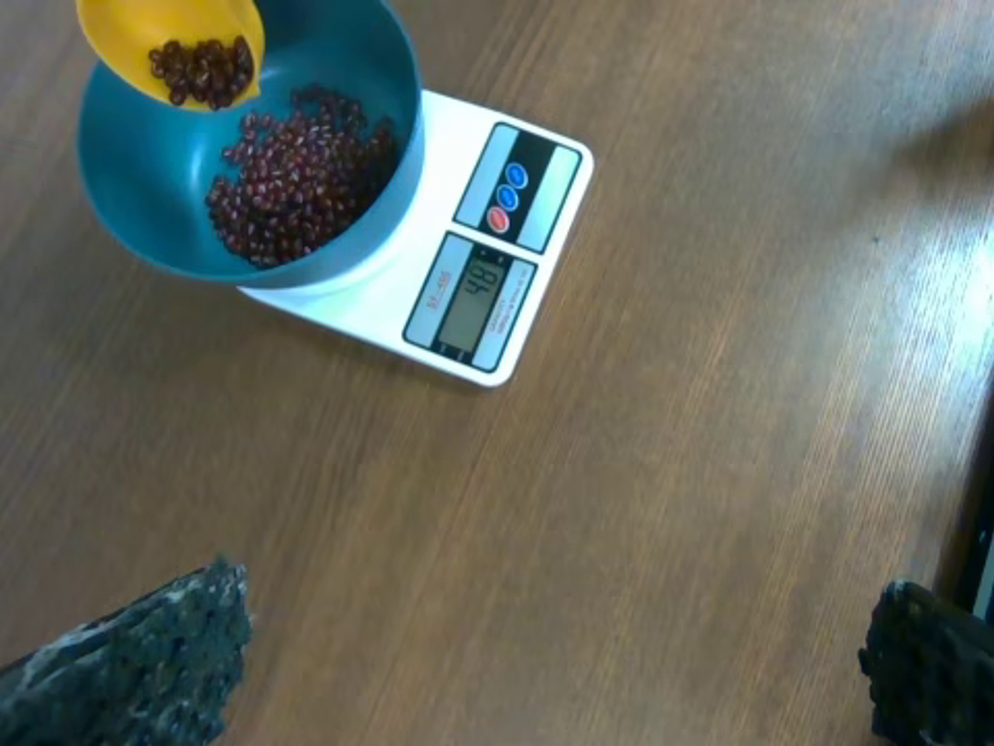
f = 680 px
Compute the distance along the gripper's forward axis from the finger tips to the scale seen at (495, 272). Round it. approx. 29 cm
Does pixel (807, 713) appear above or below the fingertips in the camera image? below
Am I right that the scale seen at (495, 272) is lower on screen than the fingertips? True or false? false
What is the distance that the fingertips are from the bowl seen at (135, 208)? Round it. approx. 34 cm
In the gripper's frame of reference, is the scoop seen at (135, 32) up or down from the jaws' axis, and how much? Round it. 8 cm up
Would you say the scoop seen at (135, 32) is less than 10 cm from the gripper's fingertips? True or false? false
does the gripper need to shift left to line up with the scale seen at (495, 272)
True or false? true
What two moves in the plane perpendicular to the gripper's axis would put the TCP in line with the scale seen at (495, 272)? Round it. 4 cm left, 4 cm down
